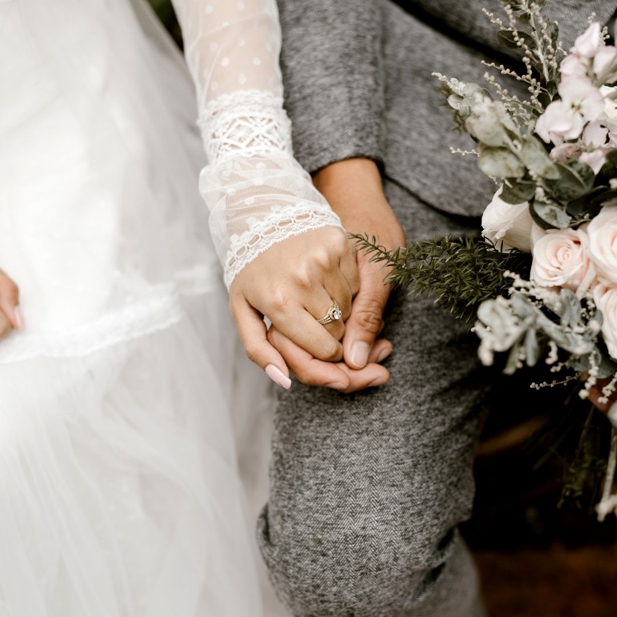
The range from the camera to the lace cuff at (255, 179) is 0.628m.
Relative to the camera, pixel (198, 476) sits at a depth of 0.653m.
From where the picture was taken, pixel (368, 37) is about 0.721m away.
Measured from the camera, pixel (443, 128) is 0.733m away.
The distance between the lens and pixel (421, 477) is 0.654m.
